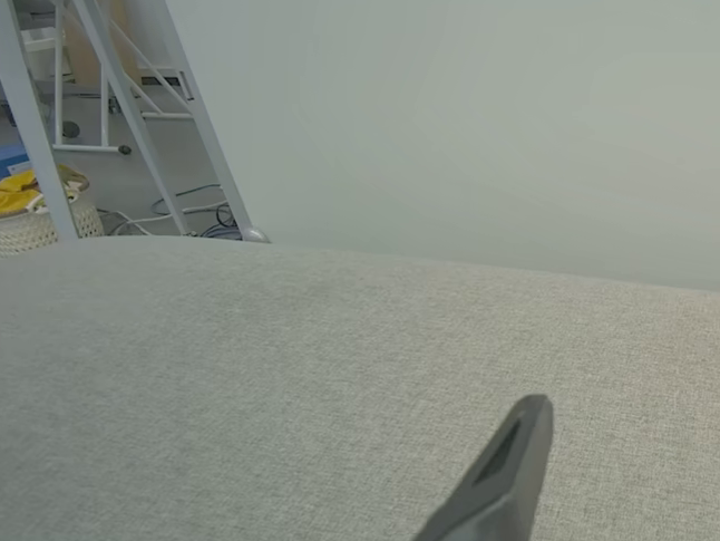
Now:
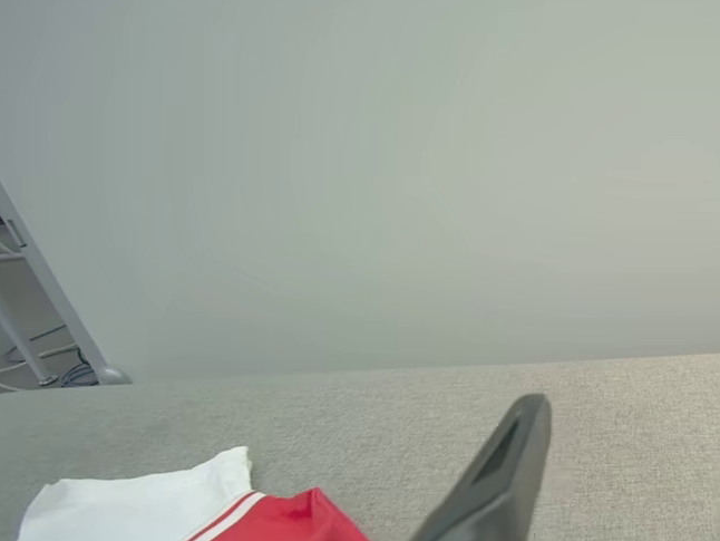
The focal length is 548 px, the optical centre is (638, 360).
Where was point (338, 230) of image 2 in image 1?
[486, 123]
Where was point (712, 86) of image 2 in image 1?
out of view
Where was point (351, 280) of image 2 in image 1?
[490, 176]
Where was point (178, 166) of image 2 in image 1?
[344, 37]
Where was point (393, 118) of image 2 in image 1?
[563, 10]
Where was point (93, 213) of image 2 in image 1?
[257, 75]
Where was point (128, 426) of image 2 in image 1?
[291, 283]
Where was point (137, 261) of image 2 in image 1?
[293, 129]
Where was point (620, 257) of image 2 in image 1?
out of view
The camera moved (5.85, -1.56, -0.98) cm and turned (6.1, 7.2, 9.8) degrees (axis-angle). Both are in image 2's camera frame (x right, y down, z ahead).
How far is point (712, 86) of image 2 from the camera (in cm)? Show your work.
Same point in image 1: out of view, so can't triangulate
Estimated depth ~ 55.1 cm
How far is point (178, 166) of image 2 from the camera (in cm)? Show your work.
Same point in image 1: (344, 37)
Lens distortion: too large to triangulate
Estimated depth ~ 59.4 cm
